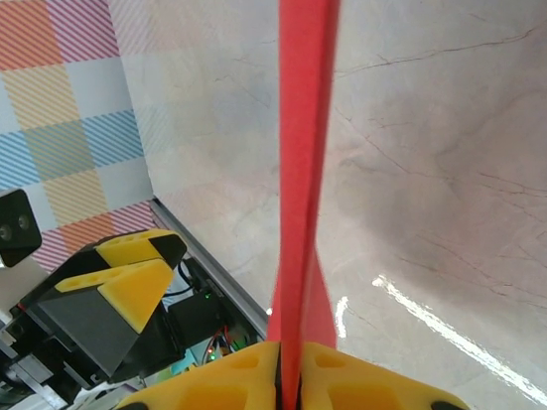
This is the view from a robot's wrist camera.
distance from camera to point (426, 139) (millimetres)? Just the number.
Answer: 171
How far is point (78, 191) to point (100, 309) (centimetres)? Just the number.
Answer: 53.2
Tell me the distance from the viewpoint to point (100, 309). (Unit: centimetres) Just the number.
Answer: 21.5
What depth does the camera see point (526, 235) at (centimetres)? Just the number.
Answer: 14.5
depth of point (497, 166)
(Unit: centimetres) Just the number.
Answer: 14.7
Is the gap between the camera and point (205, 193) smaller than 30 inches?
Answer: yep
